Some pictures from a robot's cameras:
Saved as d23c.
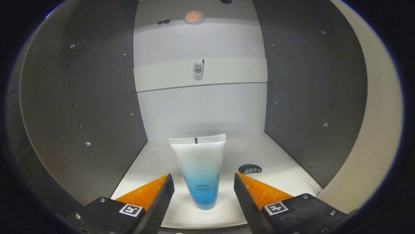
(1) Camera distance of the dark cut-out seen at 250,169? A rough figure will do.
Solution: approx. 233 millimetres
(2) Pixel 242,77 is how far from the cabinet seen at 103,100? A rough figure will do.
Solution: approx. 311 millimetres
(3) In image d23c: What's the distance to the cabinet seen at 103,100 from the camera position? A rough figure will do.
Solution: approx. 178 millimetres
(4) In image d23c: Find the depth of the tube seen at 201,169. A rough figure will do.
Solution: approx. 112 millimetres
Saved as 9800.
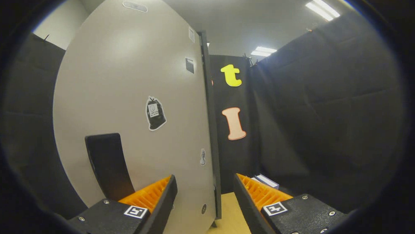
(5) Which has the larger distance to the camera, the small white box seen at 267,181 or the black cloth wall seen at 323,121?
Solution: the black cloth wall
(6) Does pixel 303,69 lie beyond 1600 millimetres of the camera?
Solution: no
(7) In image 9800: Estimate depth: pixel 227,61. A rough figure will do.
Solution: approx. 1255 millimetres
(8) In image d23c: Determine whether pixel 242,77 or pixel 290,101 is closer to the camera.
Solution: pixel 290,101
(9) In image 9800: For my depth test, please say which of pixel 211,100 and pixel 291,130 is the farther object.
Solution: pixel 291,130
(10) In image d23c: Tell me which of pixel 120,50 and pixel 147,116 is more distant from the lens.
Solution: pixel 147,116
